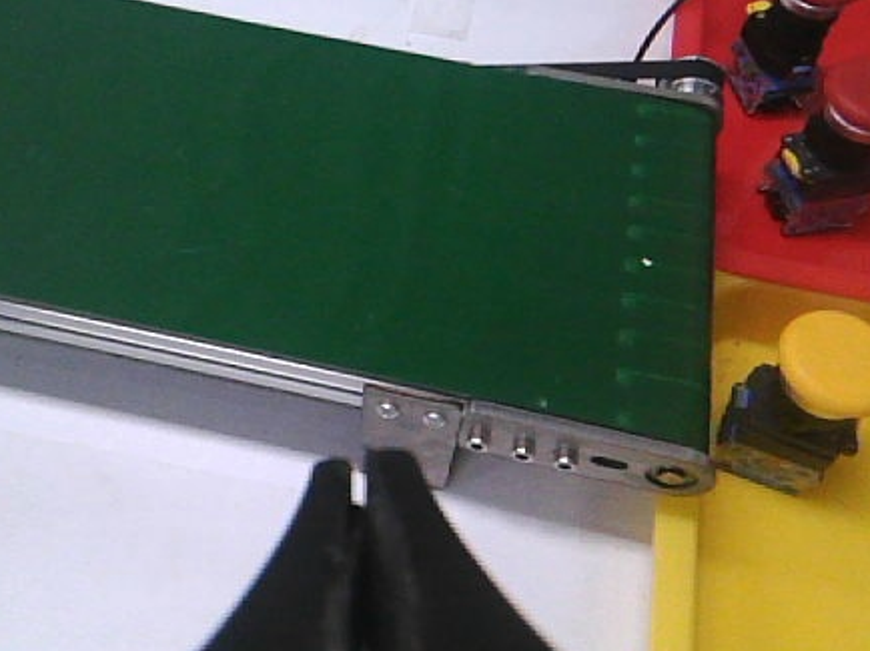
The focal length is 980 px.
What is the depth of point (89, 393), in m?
0.389
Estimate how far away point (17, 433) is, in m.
0.379
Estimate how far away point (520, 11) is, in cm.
51.8
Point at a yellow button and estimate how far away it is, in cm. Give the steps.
Location: (840, 371)
Edge pixels: (838, 313), (838, 417)
Size in the image = 417 - 313 = 104 px
True size ~ 3.5 cm
Depth = focal length * true size / size in the image = 980 * 3.5 / 104 = 33.0 cm
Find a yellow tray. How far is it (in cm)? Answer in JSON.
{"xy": [828, 621], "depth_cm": 34.6}
